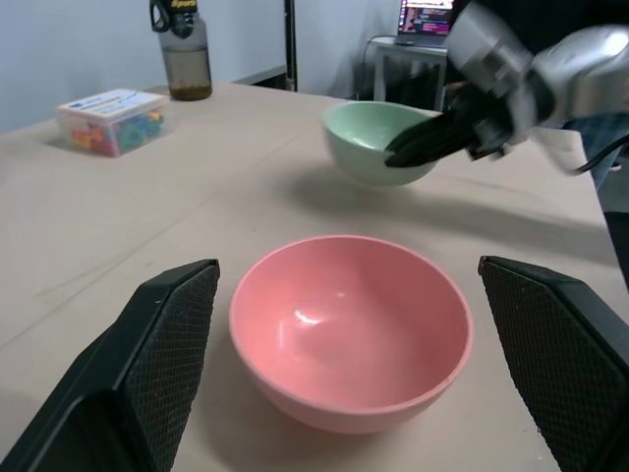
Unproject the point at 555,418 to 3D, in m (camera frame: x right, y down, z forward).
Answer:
(0.045, 0.034, 0.071)

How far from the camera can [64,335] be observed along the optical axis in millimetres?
274

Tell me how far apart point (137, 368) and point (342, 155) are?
14.94 inches

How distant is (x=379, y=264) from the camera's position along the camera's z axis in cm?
28.1

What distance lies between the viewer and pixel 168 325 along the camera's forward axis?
0.070m

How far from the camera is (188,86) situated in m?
0.744

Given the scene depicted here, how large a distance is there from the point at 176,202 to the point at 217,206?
2.00 inches

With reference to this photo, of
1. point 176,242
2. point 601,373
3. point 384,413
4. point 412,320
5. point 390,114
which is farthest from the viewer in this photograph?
point 390,114

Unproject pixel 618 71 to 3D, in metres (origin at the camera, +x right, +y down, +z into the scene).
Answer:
(0.240, -0.131, 0.302)

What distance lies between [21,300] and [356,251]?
267mm

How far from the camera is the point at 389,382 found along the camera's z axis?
0.777ft

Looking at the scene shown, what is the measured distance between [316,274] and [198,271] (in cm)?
19.7

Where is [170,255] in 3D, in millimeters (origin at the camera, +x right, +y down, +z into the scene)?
(-130, 16, 349)

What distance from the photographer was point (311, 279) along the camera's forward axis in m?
0.283

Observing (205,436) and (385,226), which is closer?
(205,436)

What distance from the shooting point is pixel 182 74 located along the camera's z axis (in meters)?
0.733

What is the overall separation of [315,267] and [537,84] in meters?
0.237

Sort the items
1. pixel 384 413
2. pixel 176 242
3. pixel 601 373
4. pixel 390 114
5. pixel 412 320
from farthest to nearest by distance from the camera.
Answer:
1. pixel 390 114
2. pixel 176 242
3. pixel 412 320
4. pixel 384 413
5. pixel 601 373

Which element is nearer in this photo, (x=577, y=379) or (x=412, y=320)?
(x=577, y=379)

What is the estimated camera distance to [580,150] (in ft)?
1.824

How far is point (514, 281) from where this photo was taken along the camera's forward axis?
0.283ft

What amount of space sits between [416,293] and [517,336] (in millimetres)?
182

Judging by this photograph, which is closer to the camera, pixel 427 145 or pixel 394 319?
pixel 394 319
